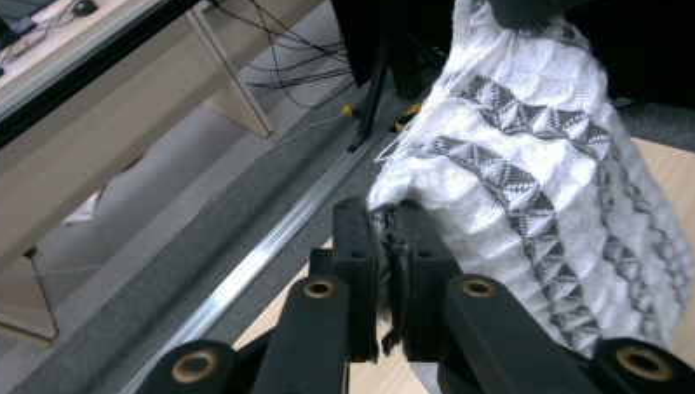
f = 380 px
Which is farther out, the spot at column 486, row 166 or the spot at column 422, row 27?
spot at column 422, row 27
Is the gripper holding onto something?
Yes, its jaws are pinching part of a piece of fabric.
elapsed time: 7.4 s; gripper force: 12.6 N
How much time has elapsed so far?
The elapsed time is 7.4 s.
How far does the cloth at column 533, row 182 lie from the point of view of this shot? Give it in millimetres.
94
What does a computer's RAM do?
RAM temporarily holds the data and programs a computer is actively using so they can be reached quickly.
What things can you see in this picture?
There is a black gripper, a patterned piece of fabric, a metal rail, some cables, desks and a carpeted floor.
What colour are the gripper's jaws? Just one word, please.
Black
